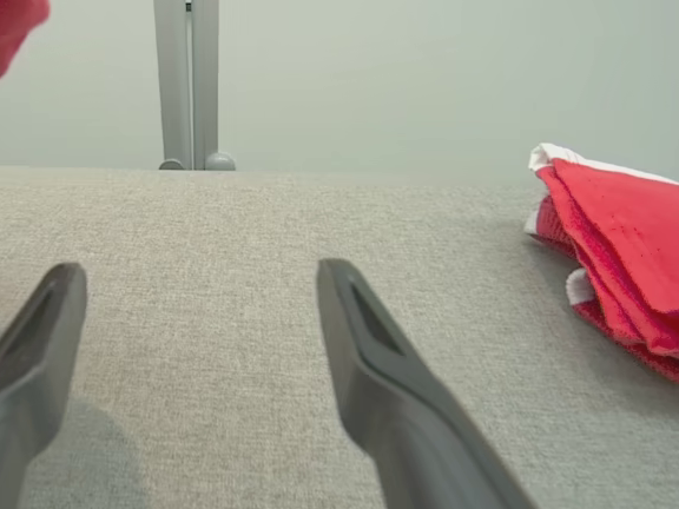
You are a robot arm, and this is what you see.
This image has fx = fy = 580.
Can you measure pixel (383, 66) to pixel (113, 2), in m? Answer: approximately 0.322 m
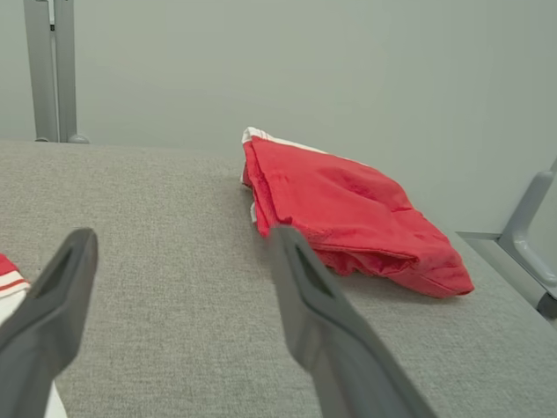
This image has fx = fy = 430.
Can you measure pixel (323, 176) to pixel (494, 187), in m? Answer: approximately 0.784 m
